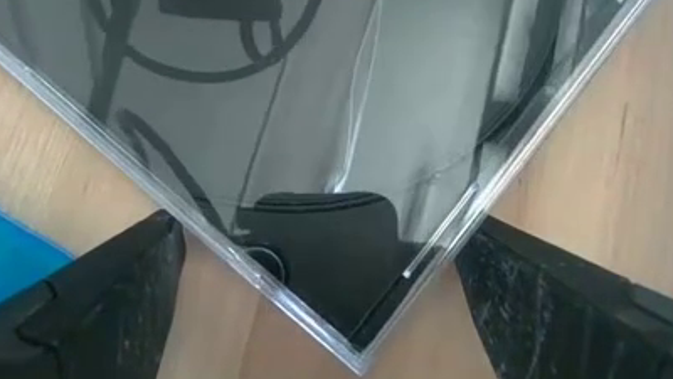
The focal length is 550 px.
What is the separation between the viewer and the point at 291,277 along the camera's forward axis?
10.1 cm

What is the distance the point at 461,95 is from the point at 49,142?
3.25 inches

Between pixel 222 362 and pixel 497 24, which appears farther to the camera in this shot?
pixel 497 24

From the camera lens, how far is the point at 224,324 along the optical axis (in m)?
0.098

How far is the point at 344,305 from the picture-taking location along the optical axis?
0.332 ft

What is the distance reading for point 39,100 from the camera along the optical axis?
0.336ft

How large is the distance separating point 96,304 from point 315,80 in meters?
0.062

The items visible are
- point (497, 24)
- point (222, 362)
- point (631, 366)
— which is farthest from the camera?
point (497, 24)

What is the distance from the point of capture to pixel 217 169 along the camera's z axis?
105mm

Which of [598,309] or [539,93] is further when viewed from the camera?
[539,93]

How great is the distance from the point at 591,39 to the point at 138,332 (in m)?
0.104

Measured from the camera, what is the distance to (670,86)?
11.7 cm

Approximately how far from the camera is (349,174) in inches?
4.25

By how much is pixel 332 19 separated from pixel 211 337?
2.67 inches

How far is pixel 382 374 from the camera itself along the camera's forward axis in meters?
0.099

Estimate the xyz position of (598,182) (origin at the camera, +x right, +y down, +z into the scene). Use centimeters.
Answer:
(4.9, -0.1, 11.0)

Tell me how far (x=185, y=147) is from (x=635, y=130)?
0.088m

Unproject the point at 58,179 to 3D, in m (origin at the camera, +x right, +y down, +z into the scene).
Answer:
(-0.054, -0.002, 0.100)

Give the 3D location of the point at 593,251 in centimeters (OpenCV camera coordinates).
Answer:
(4.7, 1.1, 10.7)

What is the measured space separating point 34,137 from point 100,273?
4.0 centimetres

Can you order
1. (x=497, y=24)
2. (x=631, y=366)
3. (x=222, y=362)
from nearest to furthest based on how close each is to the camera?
(x=631, y=366) < (x=222, y=362) < (x=497, y=24)

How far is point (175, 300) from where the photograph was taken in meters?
0.104

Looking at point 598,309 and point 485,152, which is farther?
point 485,152
